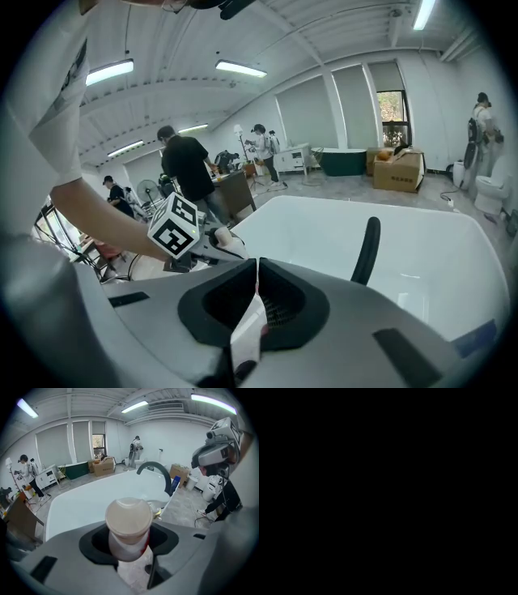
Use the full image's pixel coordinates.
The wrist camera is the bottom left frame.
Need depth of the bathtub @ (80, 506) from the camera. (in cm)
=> 61.0 cm
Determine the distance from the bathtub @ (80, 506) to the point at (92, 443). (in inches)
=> 134.4 in
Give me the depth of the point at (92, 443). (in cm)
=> 241.1 cm
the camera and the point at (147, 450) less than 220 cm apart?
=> No
